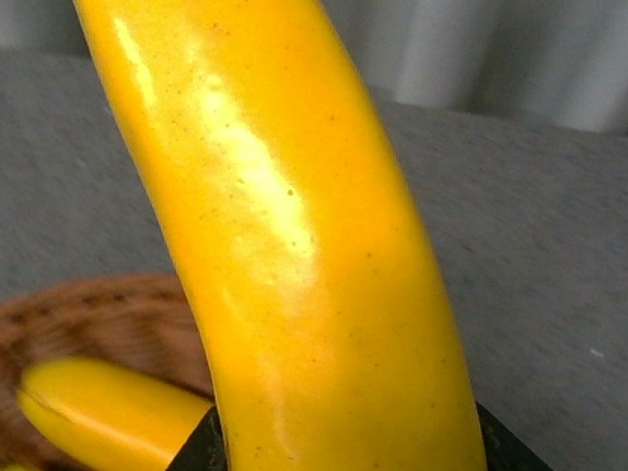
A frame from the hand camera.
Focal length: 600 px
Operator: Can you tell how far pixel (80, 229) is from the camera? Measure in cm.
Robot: 31.7
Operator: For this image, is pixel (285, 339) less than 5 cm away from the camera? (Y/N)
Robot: N
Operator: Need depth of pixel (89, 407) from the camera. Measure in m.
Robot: 0.204
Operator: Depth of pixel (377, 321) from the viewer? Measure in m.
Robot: 0.072
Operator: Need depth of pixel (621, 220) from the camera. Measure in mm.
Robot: 351
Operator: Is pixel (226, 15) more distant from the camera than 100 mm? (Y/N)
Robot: N
